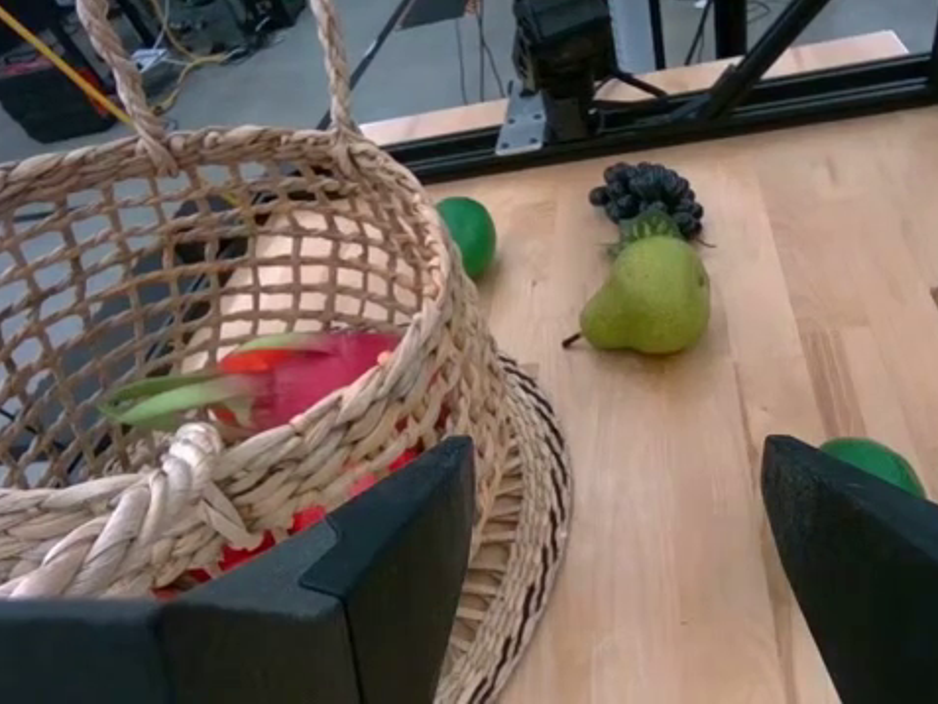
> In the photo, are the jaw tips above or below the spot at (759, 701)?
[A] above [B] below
A
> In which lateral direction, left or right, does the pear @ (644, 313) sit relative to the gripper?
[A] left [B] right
B
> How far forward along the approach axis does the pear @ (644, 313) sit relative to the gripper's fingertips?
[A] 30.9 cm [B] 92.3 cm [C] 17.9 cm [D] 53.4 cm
A
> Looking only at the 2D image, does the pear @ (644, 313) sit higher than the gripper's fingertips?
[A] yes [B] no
A
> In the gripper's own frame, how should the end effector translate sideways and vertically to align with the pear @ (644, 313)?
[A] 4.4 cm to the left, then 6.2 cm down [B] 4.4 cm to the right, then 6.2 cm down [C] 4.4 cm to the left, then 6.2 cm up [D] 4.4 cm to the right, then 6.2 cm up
B
